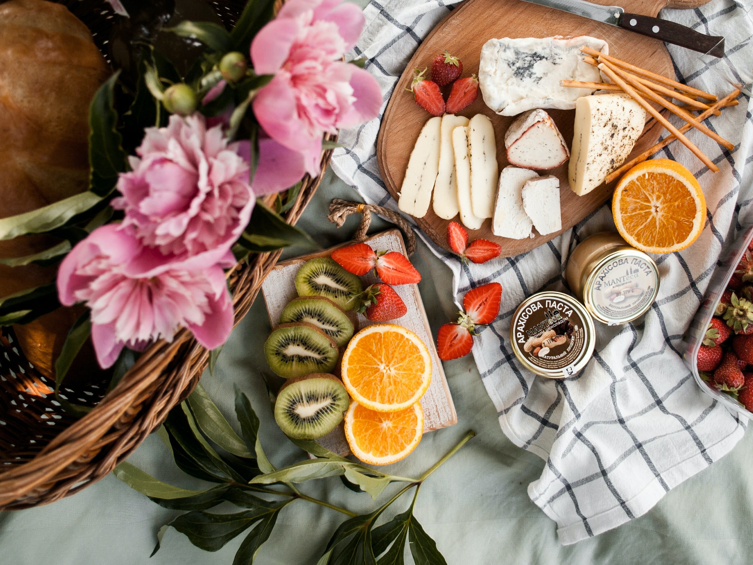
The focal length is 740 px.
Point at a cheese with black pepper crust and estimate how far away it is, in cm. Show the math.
Pixel: (602, 137)
Edge pixels: (576, 192), (623, 92)
Apparent size = √((623 − 576)² + (192 − 92)²) = 110 px
Physical size ≈ 9.7 cm
Depth = focal length × physical size ÷ apparent size = 740 × 9.7 ÷ 110 = 65.3 cm
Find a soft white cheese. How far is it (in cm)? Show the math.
Pixel: (535, 72)
Edge pixels: (479, 82), (607, 51)
Apparent size = √((607 − 479)² + (82 − 51)²) = 132 px
Physical size ≈ 11.7 cm
Depth = focal length × physical size ÷ apparent size = 740 × 11.7 ÷ 132 = 65.6 cm
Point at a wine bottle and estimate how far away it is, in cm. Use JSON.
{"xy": [136, 0], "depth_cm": 45.1}
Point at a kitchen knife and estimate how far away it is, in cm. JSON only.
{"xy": [623, 20], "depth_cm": 67.2}
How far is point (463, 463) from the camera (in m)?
0.708
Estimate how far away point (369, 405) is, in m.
0.642
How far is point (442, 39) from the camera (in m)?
0.673
